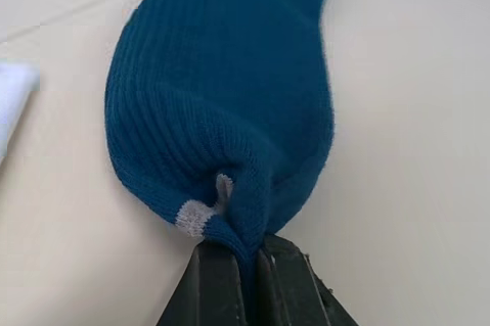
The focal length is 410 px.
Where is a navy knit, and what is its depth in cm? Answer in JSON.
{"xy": [220, 113], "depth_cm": 10.1}
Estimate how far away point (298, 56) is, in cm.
13.5
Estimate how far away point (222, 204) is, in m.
0.091
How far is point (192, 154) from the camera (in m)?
0.098
